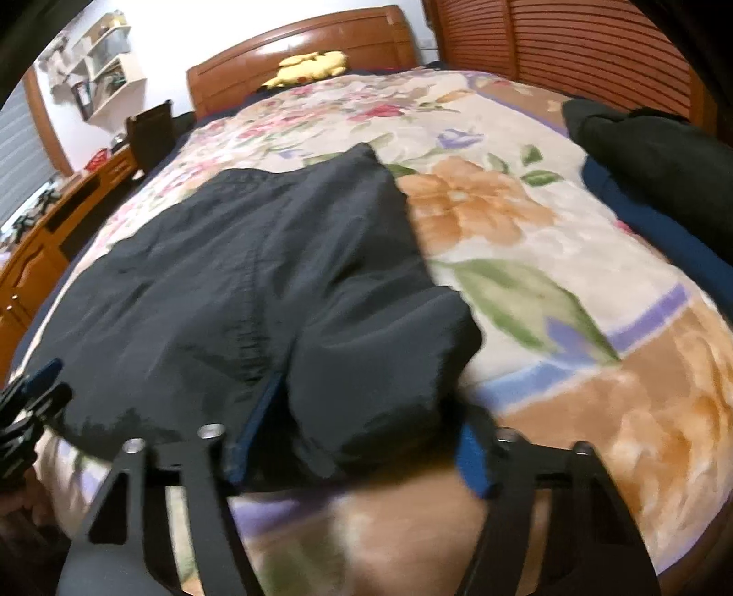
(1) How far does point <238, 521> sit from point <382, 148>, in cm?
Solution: approximately 41.0 centimetres
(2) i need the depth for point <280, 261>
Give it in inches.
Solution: approximately 5.9 inches
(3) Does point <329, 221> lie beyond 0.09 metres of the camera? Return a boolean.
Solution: true
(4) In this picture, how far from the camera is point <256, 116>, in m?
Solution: approximately 1.046 metres
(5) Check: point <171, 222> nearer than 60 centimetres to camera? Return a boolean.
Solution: true
